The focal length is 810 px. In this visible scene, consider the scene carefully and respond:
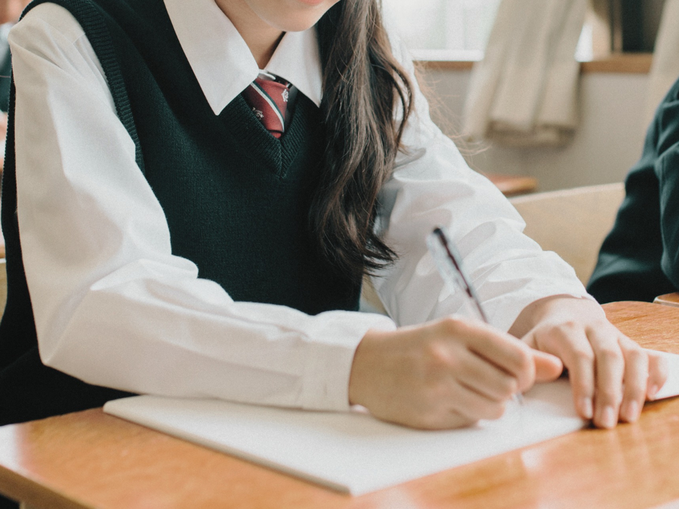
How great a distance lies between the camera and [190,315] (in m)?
0.66

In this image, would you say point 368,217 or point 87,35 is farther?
point 368,217

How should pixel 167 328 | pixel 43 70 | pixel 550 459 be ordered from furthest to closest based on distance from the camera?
pixel 43 70 → pixel 167 328 → pixel 550 459

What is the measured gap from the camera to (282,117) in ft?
3.42

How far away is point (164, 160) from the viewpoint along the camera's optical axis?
3.08ft

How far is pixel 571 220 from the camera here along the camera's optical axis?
1515mm

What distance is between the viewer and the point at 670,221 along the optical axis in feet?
4.04

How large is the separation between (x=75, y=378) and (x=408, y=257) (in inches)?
17.6

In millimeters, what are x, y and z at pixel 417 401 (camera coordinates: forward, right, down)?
(580, 56, 105)

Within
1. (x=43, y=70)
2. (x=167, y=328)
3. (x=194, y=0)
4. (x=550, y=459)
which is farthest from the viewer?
(x=194, y=0)

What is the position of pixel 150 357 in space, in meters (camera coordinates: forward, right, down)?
(0.66, -0.15, 0.08)

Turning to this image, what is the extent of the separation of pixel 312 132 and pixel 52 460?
2.02 feet

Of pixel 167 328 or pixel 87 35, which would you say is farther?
pixel 87 35

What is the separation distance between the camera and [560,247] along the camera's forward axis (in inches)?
59.0

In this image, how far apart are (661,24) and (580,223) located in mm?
1561

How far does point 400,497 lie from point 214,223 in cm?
58

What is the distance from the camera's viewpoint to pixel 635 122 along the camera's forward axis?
2.74 metres

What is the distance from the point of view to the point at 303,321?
0.65m

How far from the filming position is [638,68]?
8.86ft

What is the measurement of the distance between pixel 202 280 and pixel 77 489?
0.25m

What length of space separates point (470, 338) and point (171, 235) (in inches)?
19.1

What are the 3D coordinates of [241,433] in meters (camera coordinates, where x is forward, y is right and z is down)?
(0.57, -0.07, 0.13)

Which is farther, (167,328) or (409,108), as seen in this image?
(409,108)
